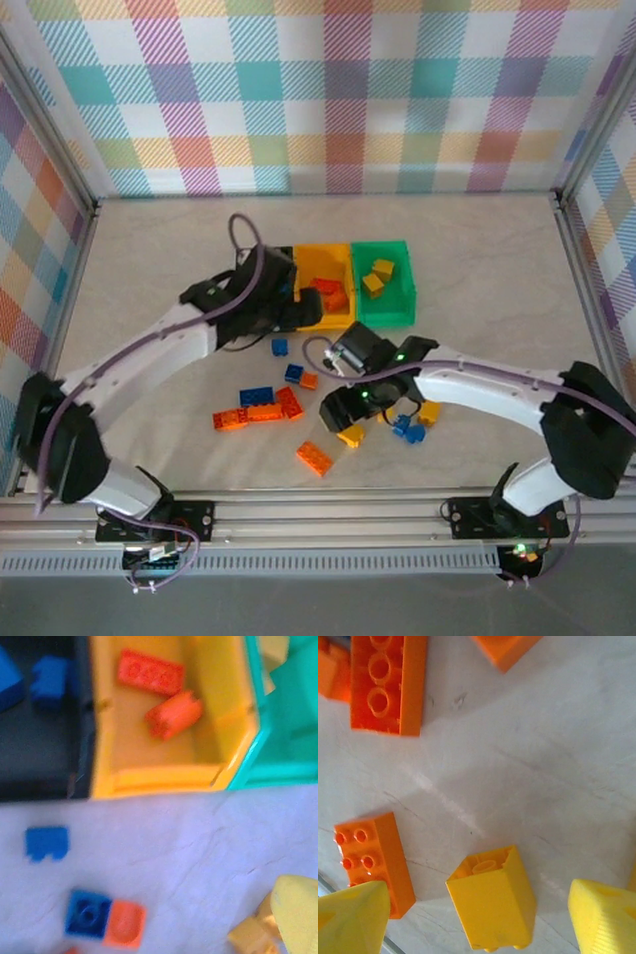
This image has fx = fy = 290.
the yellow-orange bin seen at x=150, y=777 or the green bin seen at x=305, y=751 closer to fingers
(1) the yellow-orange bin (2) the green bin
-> 1
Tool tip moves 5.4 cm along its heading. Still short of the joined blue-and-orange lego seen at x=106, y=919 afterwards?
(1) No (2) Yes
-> 2
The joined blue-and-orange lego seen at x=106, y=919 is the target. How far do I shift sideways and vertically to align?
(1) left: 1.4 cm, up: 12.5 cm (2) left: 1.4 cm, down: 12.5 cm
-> 2
